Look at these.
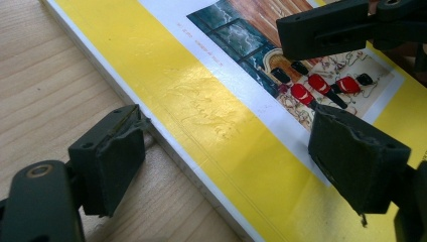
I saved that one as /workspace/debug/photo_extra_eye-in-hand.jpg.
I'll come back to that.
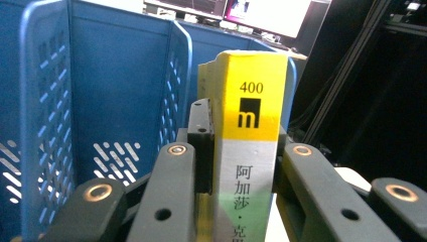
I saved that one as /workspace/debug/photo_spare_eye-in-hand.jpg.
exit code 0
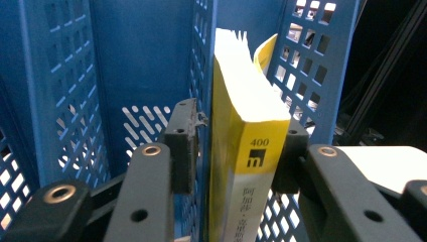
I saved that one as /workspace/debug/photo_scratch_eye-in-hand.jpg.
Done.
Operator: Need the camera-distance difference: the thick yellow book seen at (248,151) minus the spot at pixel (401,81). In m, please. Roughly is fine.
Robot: roughly -1.16 meters
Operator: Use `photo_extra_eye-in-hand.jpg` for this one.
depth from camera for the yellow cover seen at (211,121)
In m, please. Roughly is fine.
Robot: roughly 0.09 meters
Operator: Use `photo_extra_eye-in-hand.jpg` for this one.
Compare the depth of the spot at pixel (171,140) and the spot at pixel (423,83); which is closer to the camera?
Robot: the spot at pixel (171,140)
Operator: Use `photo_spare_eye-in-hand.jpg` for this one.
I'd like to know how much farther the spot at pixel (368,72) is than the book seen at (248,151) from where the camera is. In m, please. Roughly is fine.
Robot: roughly 1.23 meters
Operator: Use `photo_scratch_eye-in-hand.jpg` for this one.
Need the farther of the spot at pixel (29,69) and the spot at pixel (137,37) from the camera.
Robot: the spot at pixel (137,37)
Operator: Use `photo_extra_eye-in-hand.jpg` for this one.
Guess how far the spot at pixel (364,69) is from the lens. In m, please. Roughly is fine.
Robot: roughly 0.13 meters
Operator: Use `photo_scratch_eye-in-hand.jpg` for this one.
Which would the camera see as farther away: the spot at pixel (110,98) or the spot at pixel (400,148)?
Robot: the spot at pixel (400,148)
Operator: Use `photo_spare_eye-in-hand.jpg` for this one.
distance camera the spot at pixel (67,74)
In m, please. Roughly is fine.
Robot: roughly 0.18 meters
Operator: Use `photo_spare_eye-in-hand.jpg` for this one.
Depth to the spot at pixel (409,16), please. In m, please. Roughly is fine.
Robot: roughly 1.09 meters
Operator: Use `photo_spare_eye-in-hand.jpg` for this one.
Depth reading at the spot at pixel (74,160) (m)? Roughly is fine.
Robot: roughly 0.22 meters
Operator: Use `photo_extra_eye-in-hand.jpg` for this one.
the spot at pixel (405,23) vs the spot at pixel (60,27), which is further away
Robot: the spot at pixel (60,27)
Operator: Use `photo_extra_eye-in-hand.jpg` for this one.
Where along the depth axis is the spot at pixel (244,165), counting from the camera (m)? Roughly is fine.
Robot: roughly 0.09 meters
